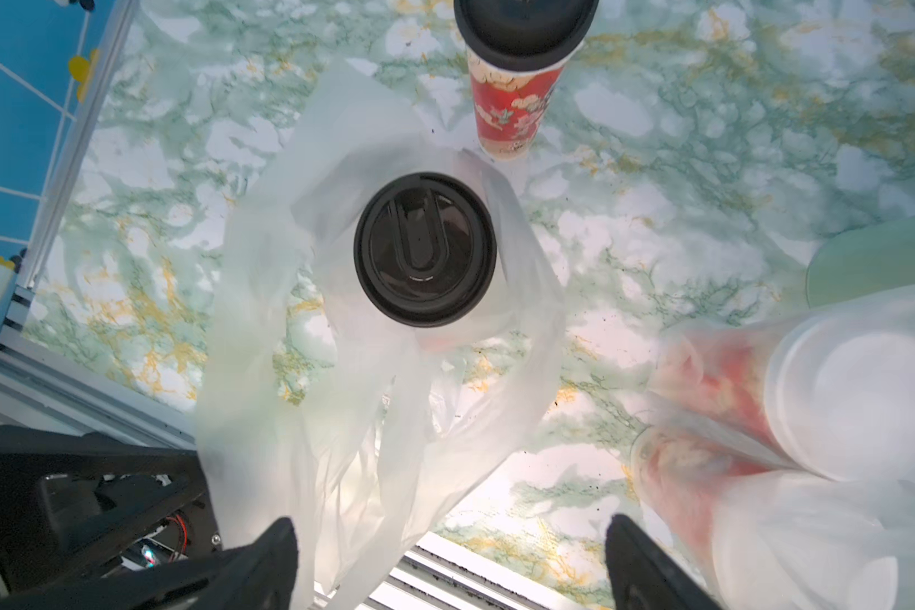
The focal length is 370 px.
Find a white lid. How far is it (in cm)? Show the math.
Position in the image: (858, 384)
Opposite edges: (858, 300), (858, 479)
Span in pixels = 479 - 300 = 179 px
Physical span ≈ 9.2 cm
Distance = focal length * physical span / span in pixels = 370 * 9.2 / 179 = 19.0 cm
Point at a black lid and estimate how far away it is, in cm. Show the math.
Position in the image: (521, 35)
Opposite edges: (462, 36), (584, 36)
Span in pixels = 584 - 462 = 122 px
Physical span ≈ 7.4 cm
Distance = focal length * physical span / span in pixels = 370 * 7.4 / 122 = 22.4 cm
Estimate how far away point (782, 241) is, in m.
0.37
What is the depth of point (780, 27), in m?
0.38
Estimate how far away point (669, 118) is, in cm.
38.4
